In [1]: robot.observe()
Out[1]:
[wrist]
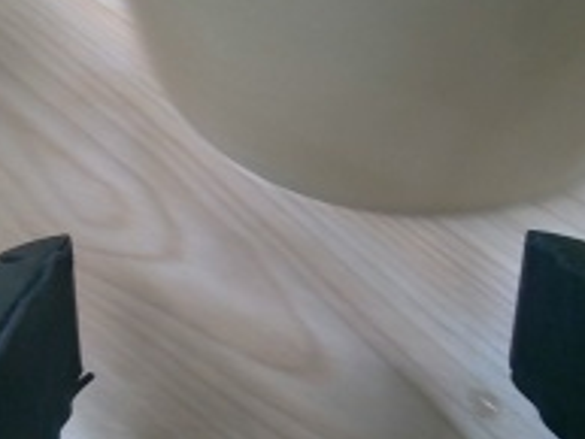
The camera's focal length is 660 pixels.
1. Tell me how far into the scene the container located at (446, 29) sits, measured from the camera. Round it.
9 centimetres
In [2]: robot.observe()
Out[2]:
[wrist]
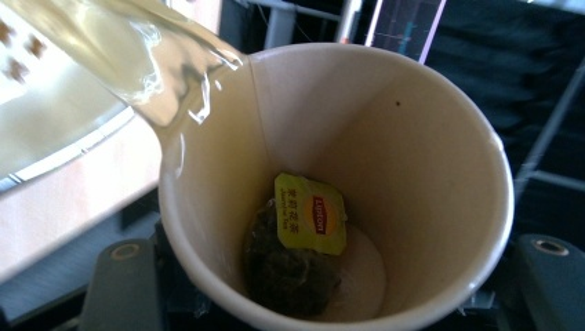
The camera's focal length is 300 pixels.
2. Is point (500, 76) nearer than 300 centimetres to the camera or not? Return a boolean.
true
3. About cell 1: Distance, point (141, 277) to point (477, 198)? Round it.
7 centimetres
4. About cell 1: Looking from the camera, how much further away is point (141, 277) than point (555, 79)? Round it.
3 centimetres
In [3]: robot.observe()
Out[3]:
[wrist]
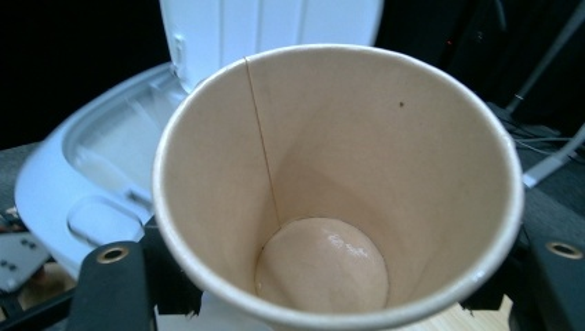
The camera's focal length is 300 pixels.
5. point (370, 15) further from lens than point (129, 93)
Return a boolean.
false
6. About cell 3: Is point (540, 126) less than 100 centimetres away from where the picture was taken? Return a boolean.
false
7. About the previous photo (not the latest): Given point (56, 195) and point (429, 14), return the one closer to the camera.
point (56, 195)
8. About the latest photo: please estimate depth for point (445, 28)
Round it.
142 centimetres
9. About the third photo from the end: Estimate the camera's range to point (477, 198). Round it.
13 centimetres
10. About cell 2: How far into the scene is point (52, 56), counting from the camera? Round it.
11 centimetres
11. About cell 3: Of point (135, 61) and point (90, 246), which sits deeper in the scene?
point (135, 61)
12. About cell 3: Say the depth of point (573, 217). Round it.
138 centimetres
